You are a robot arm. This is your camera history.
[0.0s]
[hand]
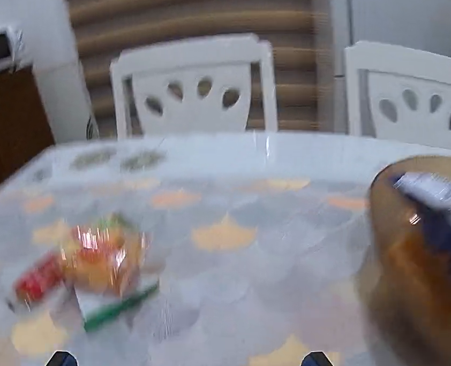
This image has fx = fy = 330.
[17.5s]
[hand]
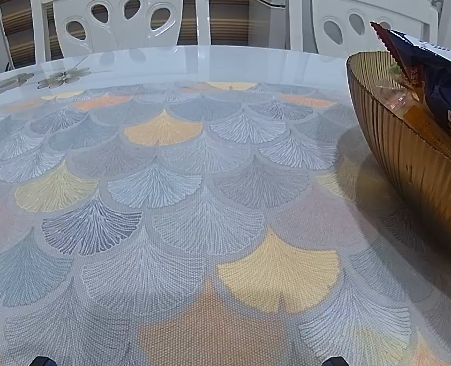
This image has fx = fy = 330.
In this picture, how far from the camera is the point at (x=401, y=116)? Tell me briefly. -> Depth: 0.148 m.
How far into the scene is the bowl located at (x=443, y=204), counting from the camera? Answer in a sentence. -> Its depth is about 0.119 m.
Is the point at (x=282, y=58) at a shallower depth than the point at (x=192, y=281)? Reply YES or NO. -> NO.
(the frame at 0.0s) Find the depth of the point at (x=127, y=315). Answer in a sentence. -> The depth is 0.224 m.
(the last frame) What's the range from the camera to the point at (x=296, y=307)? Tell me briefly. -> Roughly 0.131 m from the viewpoint.
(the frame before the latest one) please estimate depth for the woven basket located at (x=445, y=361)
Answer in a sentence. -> It's about 0.132 m away.
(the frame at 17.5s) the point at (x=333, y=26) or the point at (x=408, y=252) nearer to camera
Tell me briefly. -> Closer: the point at (x=408, y=252)
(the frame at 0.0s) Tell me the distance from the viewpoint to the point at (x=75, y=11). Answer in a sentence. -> That's 1.521 m.
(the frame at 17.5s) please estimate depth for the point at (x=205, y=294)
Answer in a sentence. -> I'd say 0.135 m.
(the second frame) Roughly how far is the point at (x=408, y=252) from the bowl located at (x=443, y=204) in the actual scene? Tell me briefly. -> Best guess: 0.050 m.
